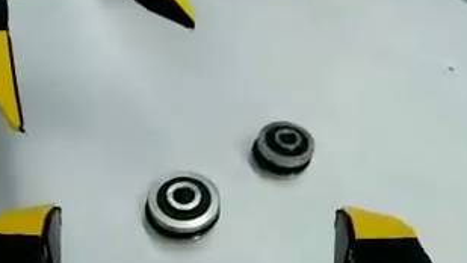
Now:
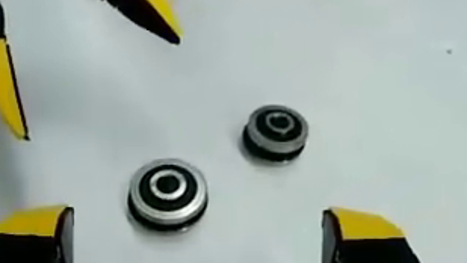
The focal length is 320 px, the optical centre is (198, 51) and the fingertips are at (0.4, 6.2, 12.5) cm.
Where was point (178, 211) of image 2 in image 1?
[193, 221]
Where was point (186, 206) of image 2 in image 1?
[200, 216]
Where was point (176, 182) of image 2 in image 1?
[191, 193]
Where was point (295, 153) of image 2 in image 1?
[301, 167]
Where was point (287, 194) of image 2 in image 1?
[294, 204]
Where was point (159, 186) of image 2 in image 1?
[175, 197]
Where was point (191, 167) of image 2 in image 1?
[205, 179]
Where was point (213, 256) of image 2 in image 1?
out of view
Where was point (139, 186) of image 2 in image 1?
[157, 196]
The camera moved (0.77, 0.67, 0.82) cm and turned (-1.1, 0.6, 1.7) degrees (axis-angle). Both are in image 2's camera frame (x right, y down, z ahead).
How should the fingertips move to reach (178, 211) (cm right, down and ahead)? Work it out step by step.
Same point in image 1: (193, 221)
Lens distortion: large, but it has little effect on this depth
Corrected for the turn = (193, 221) rotated by (1.1, -0.6, -1.7) degrees = (195, 213)
Shift in x = 195 - 178 = 17 px
Pixels from centre = 195 - 198 = -3 px
Depth = (focal length * move right - pixels from centre * move ahead) / shift = (320 * 0.77 - (-3) * 0.82) / 17 = (246.4 - (-2.46)) / 17 = 248.86 / 17 = 14.6 cm
Right of the camera ~ -1.0 cm
Down from the camera ~ 8.0 cm
From the fingertips = (right, down, depth) - fingertips = (-1.0, 8.0, 14.6) - (0.4, 6.2, 12.5) = (-1.4, 1.8, 2.1) cm
Between the fingers? no
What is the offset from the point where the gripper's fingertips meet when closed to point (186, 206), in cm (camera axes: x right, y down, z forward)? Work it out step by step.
Same point in image 1: (200, 216)
Lens distortion: too large to triangulate
Depth by eye ~ 15.1 cm
Right of the camera ~ -0.6 cm
Down from the camera ~ 7.9 cm
From the fingertips = (right, down, depth) - fingertips = (-0.6, 7.9, 15.1) - (0.4, 6.2, 12.5) = (-1.0, 1.7, 2.6) cm
Between the fingers? no
